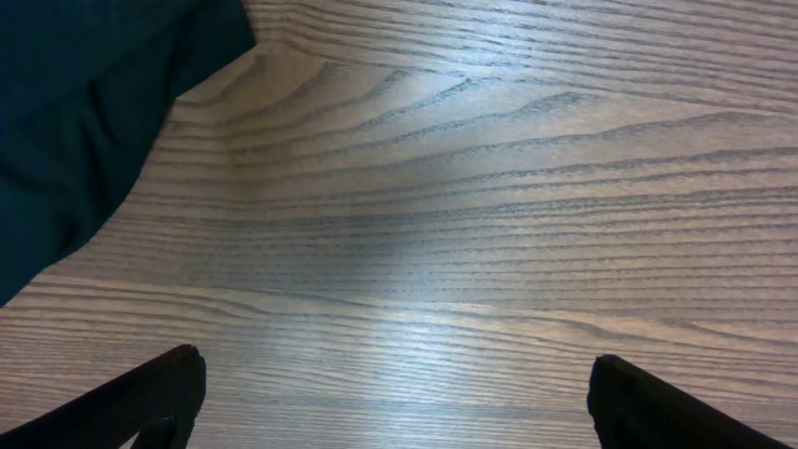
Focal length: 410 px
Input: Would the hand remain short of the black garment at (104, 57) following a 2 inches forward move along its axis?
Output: Yep.
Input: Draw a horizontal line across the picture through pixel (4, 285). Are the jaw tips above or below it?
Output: The jaw tips appear below pixel (4, 285) in the picture.
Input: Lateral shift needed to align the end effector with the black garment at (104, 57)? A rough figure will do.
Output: Something like 5 inches to the left.
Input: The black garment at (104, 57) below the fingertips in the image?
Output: Nope.
